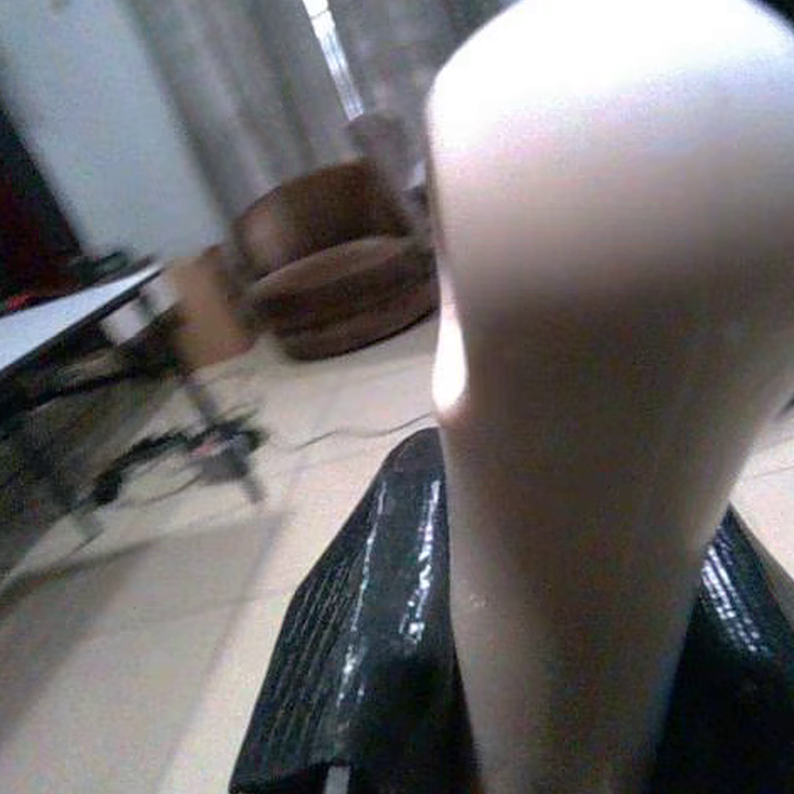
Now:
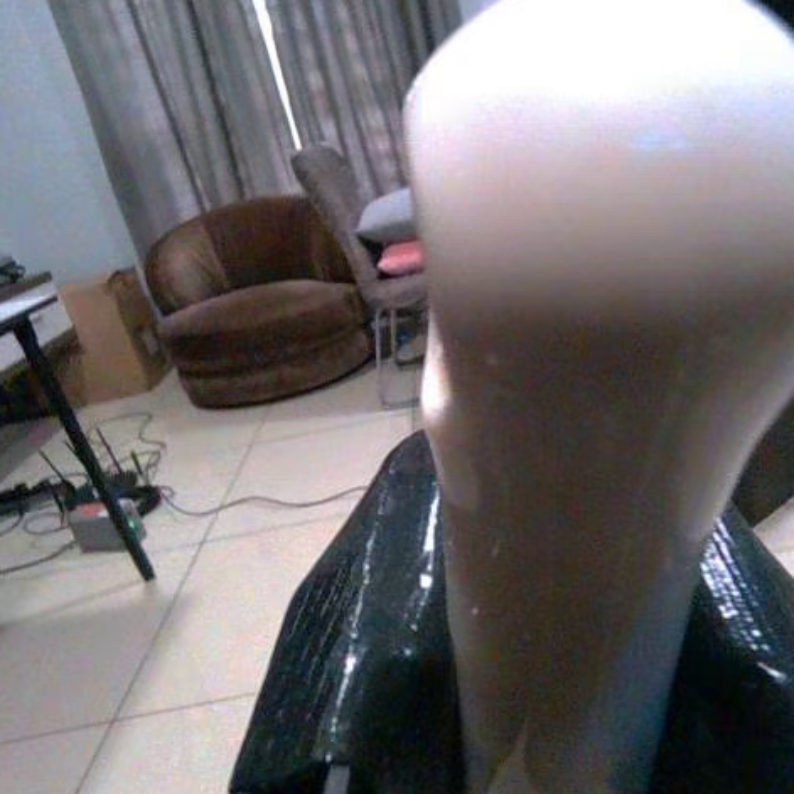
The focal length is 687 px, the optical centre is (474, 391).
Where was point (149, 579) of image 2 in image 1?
[259, 500]
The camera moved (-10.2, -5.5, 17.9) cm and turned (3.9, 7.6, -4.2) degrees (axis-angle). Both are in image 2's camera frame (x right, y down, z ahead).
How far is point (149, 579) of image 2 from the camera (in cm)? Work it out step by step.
Same point in image 1: (259, 500)
Lens distortion: small
Corrected for the turn = (259, 500) rotated by (-3.9, -7.6, 4.2) degrees = (141, 535)
Shift in y = 535 - 579 = -44 px
Pixels from centre = 535 - 391 = 144 px
Depth = (focal length * move down - pixels from centre * move ahead) / shift = (687 * (-5.5) - 144 * 17.9) / (-44) = (-3778.5 - 2577.6) / (-44) = -6356.1 / (-44) = 144.5 cm
